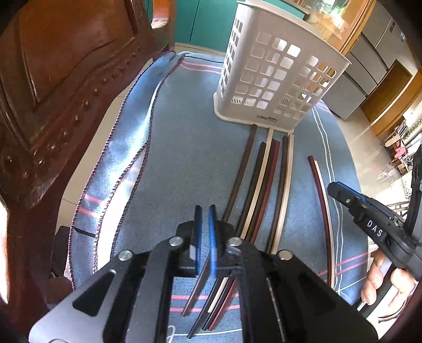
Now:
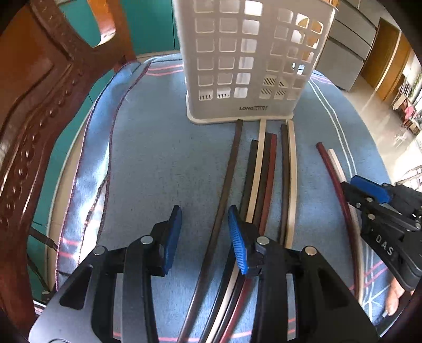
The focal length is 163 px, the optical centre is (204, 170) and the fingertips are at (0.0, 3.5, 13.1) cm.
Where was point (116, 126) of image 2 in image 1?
[156, 104]
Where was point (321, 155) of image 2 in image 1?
[311, 166]
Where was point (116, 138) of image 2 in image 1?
[155, 115]
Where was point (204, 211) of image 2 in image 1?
[219, 197]
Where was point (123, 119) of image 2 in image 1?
[161, 100]
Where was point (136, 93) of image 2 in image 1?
[173, 80]
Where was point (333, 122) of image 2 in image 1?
[323, 143]
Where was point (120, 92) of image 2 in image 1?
[156, 74]
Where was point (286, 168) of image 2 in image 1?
[283, 171]
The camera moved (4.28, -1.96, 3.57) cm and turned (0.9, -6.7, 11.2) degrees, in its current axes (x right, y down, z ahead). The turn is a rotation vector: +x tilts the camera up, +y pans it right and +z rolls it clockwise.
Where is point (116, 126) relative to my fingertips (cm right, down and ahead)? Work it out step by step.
In image 1: (156, 104)
Lens distortion: too large to triangulate
Depth by eye ≈ 15.6 cm
Right of the camera ≈ -9.6 cm
Down from the camera ≈ -4.8 cm
From the fingertips = (right, down, depth) - fingertips = (-9.6, -4.8, 15.6) - (0.0, 3.5, 13.1) = (-9.6, -8.3, 2.5) cm
Between the fingers? no
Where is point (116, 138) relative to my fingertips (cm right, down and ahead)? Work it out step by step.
In image 1: (155, 115)
Lens distortion: too large to triangulate
Depth by eye ≈ 15.0 cm
Right of the camera ≈ -9.1 cm
Down from the camera ≈ -3.2 cm
From the fingertips = (right, down, depth) - fingertips = (-9.1, -3.2, 15.0) - (0.0, 3.5, 13.1) = (-9.1, -6.7, 1.9) cm
Between the fingers? no
